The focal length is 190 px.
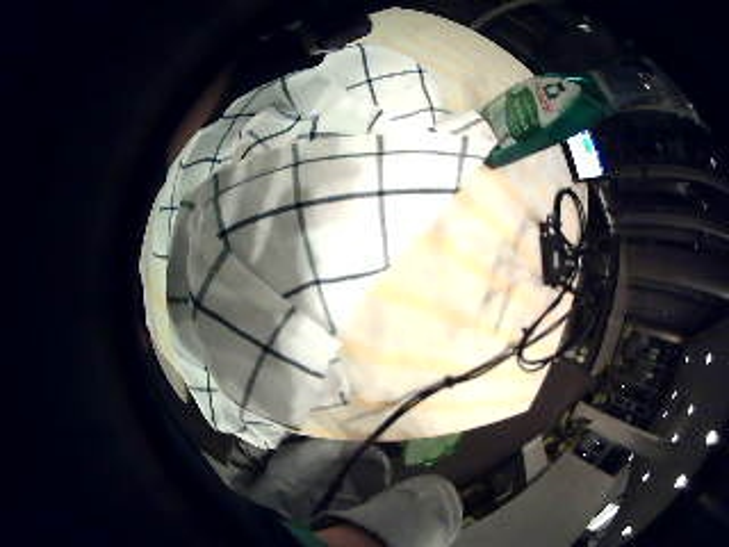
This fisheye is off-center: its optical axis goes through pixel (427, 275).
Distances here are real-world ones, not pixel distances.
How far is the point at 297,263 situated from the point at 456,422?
310mm

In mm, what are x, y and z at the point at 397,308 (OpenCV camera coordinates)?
(-28, 31, 174)

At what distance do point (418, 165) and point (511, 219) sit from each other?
157 millimetres

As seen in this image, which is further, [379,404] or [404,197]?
[379,404]

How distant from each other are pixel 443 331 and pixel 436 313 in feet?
0.081

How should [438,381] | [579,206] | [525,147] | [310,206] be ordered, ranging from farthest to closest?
1. [579,206]
2. [438,381]
3. [525,147]
4. [310,206]

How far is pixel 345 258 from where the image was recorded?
12.4cm

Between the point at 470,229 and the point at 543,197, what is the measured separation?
0.593 feet

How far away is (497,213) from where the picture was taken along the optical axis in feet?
0.700

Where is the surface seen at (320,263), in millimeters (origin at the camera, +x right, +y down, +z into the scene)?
(-76, -9, 118)

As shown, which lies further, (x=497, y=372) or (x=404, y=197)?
(x=497, y=372)

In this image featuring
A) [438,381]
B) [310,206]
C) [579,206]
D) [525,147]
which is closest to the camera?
[310,206]

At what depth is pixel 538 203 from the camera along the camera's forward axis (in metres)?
0.254

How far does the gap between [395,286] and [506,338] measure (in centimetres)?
19.0

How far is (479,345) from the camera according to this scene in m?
0.230

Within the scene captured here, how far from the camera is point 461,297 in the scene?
0.674 feet

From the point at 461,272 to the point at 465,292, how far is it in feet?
0.080

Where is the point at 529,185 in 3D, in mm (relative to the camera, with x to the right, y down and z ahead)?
(159, -140, 240)

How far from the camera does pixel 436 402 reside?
0.215 m

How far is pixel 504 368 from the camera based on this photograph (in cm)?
26.4

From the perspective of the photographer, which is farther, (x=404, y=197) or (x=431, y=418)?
(x=431, y=418)

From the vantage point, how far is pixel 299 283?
11.4 cm

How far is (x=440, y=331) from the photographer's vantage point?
20.1 cm
